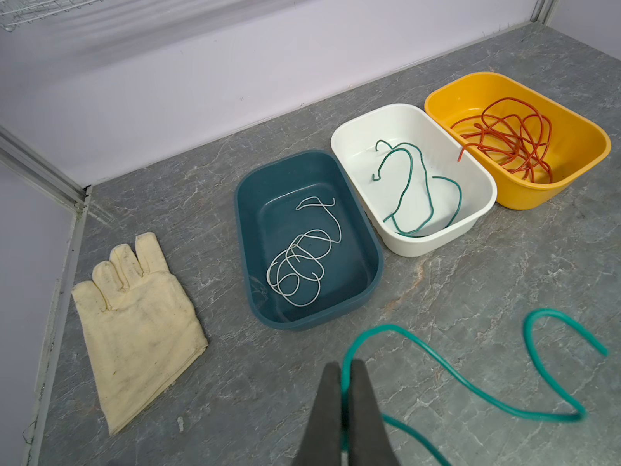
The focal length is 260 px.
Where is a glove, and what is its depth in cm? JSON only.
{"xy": [144, 335], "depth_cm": 35.3}
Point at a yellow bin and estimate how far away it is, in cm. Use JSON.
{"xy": [578, 143], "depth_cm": 38.9}
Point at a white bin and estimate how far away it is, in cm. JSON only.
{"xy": [397, 123], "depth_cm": 46.6}
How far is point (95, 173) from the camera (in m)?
0.558
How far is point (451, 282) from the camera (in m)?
0.346
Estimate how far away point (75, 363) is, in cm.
35.5
